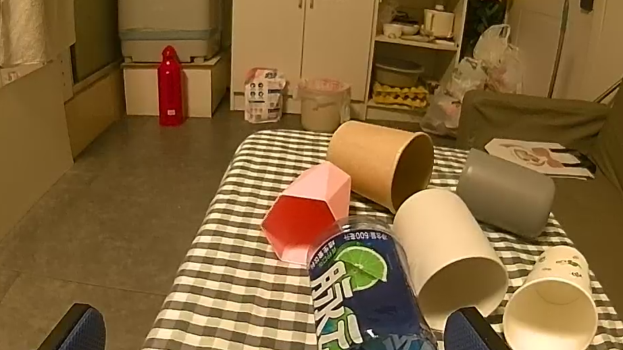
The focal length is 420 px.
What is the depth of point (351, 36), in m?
1.94
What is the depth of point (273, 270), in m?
0.33
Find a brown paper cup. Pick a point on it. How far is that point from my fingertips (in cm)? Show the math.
Where the fingertips would meet: pixel (272, 299), depth ≈ 13.1 cm
Brown paper cup: pixel (388, 163), depth ≈ 37.7 cm
Forward = object depth - fingertip depth = 37.7 - 13.1 = 24.6 cm
Right of the fingertips ≈ 10.7 cm
Down from the fingertips ≈ -6.1 cm
Straight-line distance = sqrt(forward^2 + right^2 + down^2) = sqrt(24.6^2 + 10.7^2 + (-6.1)^2) = 27.5 cm
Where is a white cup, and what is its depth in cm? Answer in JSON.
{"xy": [549, 318], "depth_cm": 24.9}
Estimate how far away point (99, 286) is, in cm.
100.6
